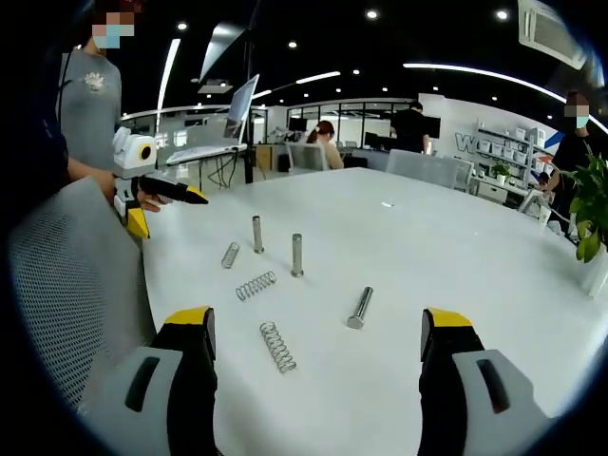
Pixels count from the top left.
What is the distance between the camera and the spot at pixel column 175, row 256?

Roughly 27.6cm.

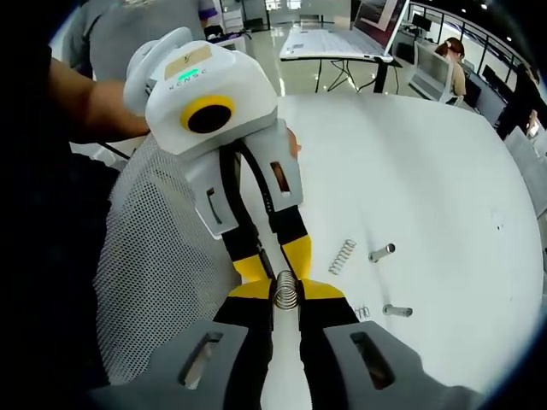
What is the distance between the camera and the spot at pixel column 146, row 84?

Roughly 6.3cm.

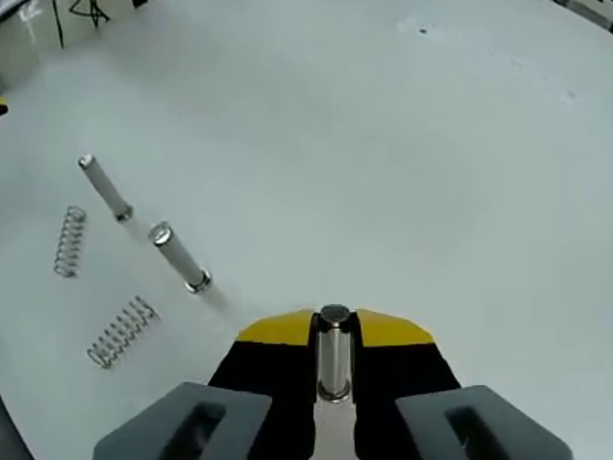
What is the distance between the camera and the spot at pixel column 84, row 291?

Roughly 17.9cm.

